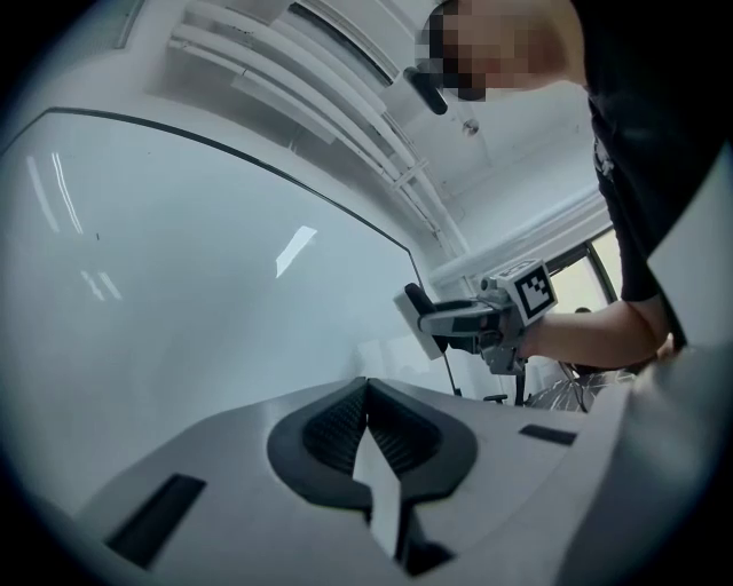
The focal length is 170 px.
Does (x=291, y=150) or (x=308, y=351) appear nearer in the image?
(x=308, y=351)

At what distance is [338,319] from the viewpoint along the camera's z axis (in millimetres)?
289

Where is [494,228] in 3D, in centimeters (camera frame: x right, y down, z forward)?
(155.4, -80.1, 178.2)

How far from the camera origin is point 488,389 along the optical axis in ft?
5.25

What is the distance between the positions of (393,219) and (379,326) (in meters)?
1.81

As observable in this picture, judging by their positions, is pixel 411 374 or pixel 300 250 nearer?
pixel 300 250

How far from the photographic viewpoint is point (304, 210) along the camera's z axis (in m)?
0.34

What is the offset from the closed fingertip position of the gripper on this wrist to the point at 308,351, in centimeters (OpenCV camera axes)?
(-9.0, 2.8, 11.4)

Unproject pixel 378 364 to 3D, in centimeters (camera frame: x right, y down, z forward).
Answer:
(2.0, 13.6, 31.5)

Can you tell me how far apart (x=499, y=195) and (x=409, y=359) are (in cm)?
258.2

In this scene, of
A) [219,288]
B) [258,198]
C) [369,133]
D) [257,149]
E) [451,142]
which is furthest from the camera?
[451,142]

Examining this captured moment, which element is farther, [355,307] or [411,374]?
[411,374]

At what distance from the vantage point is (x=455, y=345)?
248mm

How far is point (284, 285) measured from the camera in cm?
23.7

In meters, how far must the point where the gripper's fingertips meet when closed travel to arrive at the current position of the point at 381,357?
0.23

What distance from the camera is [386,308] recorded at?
0.41m

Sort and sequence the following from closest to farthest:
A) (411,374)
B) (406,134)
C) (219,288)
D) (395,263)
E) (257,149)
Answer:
(219,288) → (411,374) → (395,263) → (257,149) → (406,134)

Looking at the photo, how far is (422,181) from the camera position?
1.55m

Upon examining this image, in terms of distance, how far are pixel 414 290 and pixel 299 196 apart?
322mm

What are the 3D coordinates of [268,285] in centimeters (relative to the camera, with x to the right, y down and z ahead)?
(-13.7, -1.0, 21.9)

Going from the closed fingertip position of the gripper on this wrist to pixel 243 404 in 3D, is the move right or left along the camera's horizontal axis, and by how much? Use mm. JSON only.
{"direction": "left", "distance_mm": 138}

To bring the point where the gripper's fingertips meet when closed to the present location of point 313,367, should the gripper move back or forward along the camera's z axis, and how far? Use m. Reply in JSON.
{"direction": "forward", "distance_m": 0.109}

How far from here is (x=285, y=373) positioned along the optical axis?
0.19 meters

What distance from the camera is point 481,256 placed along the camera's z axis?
5.189ft

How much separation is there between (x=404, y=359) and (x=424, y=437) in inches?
13.53

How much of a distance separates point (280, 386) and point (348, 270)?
0.832ft

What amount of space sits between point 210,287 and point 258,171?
27.3cm
